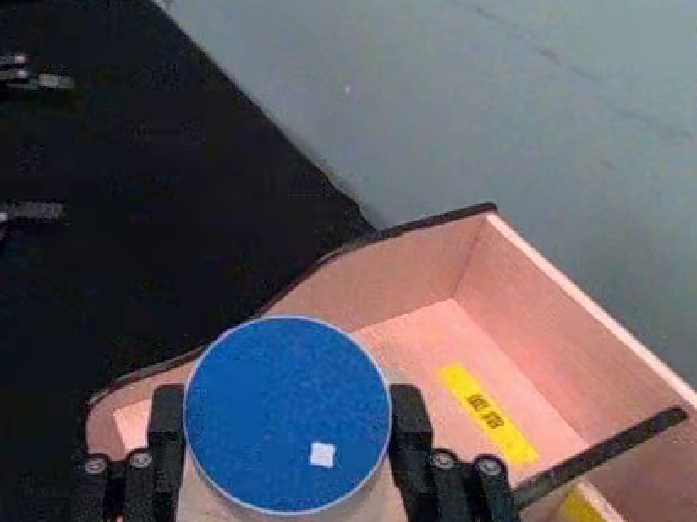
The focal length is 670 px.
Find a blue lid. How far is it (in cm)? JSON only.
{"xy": [288, 406], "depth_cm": 15.1}
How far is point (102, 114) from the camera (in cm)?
59.2
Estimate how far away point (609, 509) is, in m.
0.205
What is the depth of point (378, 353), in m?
0.298
